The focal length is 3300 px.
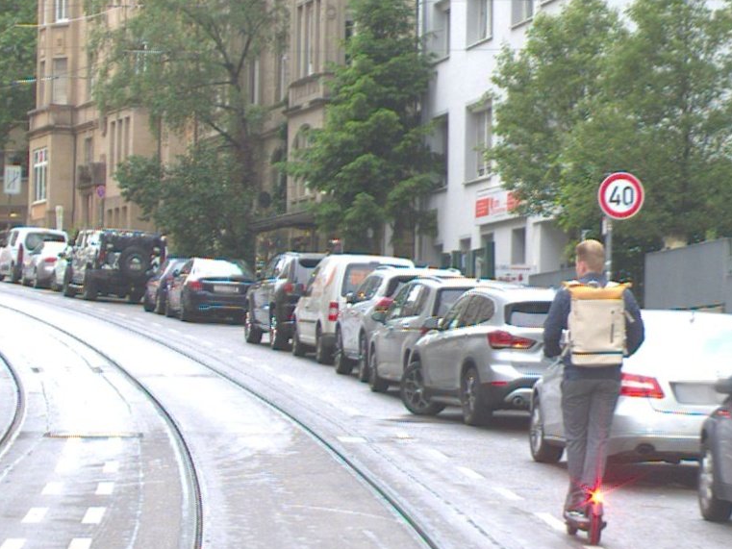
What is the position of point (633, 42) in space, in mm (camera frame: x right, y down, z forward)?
(4648, -3998, 57203)

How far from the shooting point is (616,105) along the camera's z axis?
4827 cm

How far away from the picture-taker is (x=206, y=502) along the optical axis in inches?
943

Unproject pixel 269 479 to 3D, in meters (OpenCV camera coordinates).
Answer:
(-0.79, 1.67, 27.03)

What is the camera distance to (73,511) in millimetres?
22816

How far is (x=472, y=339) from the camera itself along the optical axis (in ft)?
127

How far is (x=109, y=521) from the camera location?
22.1m

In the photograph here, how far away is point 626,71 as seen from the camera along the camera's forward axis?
49.3m

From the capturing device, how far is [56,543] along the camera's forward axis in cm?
1992

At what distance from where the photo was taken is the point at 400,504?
24.0 m

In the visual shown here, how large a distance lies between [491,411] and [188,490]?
12785 mm

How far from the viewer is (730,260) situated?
44.3 m

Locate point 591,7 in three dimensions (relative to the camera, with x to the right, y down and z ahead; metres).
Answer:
(4.63, -5.47, 67.81)
